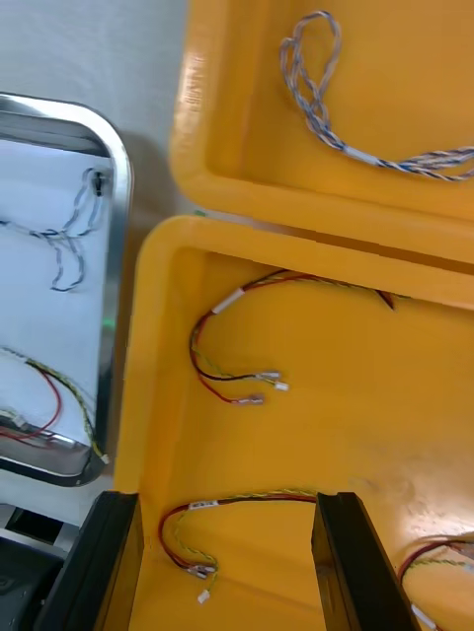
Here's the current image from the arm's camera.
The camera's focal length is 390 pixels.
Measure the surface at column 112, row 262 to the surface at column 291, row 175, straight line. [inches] About 4.6 in, straight-line.
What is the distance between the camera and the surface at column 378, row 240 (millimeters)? The camera is 170 mm from the surface at column 378, row 240.
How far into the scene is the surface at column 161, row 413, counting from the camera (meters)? 0.248 m.
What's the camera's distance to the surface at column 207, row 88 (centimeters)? 16.6 cm from the camera.
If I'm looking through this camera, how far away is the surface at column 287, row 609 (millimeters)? I'd estimate 309 mm.
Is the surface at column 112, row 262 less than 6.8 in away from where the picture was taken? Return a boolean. false
